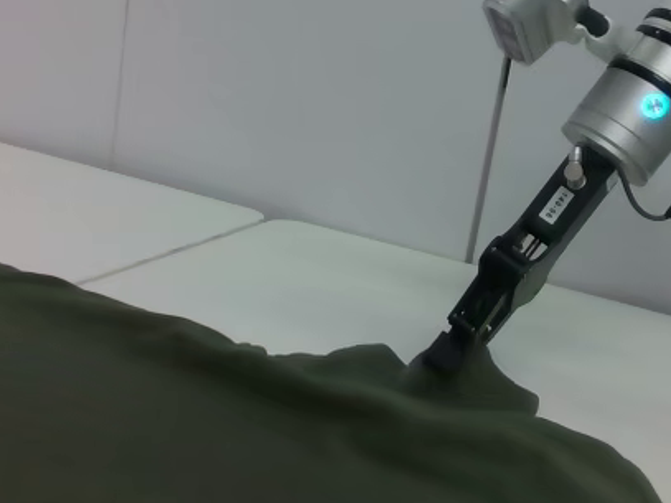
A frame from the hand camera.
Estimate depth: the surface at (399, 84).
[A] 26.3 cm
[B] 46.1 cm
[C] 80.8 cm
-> [C] 80.8 cm
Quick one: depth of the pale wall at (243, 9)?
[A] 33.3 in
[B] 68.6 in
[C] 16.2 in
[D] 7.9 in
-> [A] 33.3 in
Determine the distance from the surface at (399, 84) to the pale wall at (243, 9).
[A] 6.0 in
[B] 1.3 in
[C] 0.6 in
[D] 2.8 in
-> [A] 6.0 in
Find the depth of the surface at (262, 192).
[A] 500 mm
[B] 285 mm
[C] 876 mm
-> [C] 876 mm
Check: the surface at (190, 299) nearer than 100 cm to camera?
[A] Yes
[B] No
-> [A] Yes
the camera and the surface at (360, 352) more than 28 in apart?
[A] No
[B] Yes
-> [A] No
